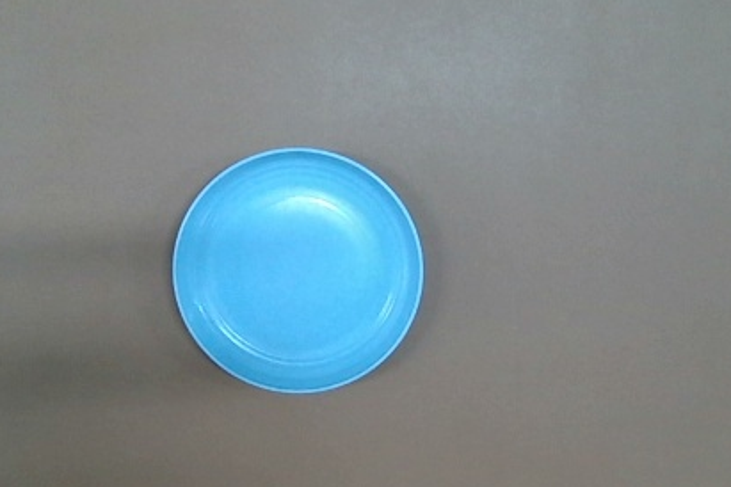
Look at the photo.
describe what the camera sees A single blue plate sits on a plain grayish-brown surface.
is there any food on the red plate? no food, and the plate is blue
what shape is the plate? round
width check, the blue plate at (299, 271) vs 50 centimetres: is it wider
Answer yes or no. no
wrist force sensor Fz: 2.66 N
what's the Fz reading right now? Fz is reading 2.66 N.
